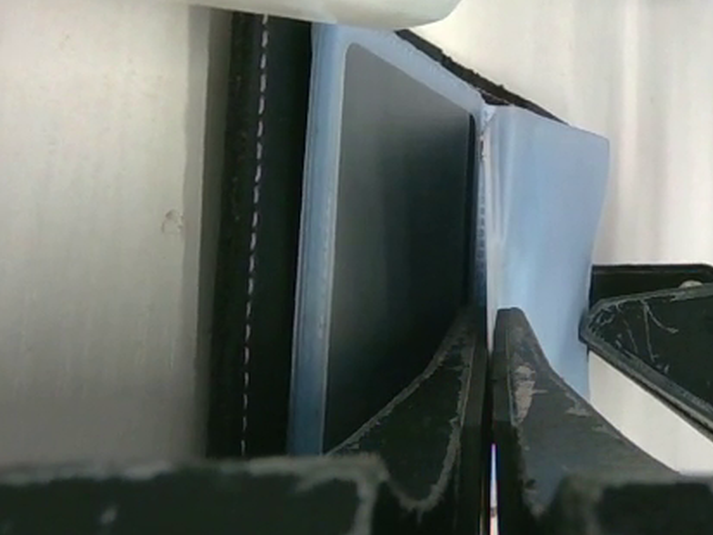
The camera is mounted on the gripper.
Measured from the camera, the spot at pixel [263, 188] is 10.7cm away.
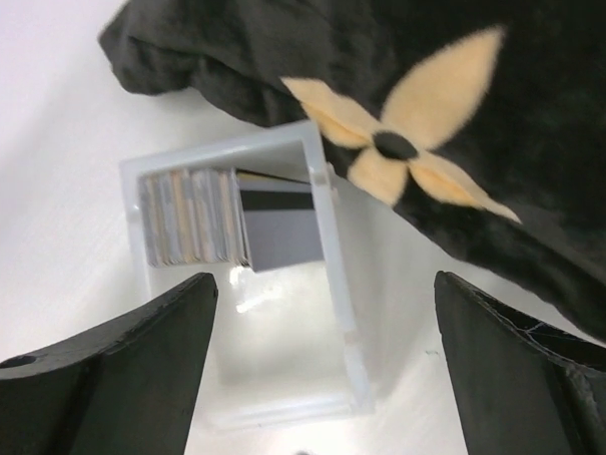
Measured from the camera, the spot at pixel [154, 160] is 26.1cm away.
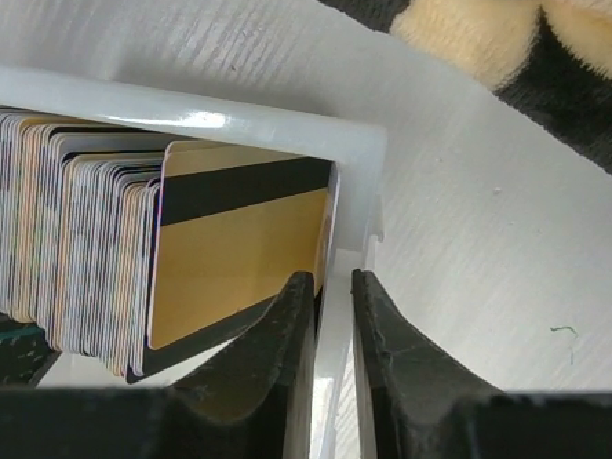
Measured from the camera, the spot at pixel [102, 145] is 15.6cm away.
